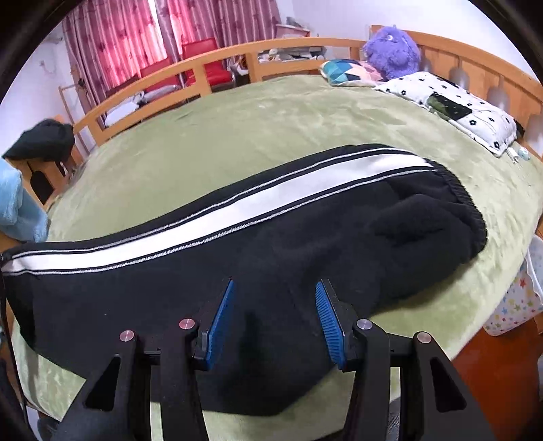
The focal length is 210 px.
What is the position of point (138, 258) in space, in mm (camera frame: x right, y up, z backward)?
(-189, -38, -245)

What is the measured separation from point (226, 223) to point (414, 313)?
0.244 metres

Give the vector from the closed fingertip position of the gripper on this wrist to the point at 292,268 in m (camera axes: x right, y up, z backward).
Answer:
(0.015, 0.000, -0.073)

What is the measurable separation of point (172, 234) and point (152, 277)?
0.064 m

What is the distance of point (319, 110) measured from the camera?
542mm

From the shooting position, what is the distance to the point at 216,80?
4.629 feet

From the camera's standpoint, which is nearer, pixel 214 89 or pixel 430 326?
pixel 430 326

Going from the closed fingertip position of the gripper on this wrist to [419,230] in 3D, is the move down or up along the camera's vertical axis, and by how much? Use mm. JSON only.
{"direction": "up", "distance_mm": 37}

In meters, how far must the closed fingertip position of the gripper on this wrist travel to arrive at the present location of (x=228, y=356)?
0.083

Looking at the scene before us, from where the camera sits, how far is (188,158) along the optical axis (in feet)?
1.511

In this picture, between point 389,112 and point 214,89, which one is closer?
point 389,112

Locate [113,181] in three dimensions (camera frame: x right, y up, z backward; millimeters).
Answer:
(-503, 152, -494)

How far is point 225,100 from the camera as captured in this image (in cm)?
75.5

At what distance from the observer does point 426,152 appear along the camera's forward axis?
1.150 ft

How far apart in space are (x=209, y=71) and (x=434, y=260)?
225.5 cm

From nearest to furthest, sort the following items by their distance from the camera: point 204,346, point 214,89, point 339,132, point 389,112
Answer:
point 204,346, point 339,132, point 389,112, point 214,89

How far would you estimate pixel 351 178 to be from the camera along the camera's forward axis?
0.827 ft

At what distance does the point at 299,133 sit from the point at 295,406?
501 mm

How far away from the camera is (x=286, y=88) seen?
77.0cm

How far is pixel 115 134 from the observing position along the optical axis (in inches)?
31.73

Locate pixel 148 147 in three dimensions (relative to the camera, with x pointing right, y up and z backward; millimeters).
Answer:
(-446, 296, -598)

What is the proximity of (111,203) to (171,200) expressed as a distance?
0.230 meters

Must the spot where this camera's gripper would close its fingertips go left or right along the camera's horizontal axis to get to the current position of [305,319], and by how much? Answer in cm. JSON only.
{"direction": "right", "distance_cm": 2.4}

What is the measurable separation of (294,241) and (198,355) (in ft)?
0.588

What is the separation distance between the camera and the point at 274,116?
547 millimetres

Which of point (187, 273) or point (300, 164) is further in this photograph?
point (300, 164)

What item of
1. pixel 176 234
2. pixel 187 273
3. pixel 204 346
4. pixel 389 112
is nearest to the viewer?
pixel 204 346
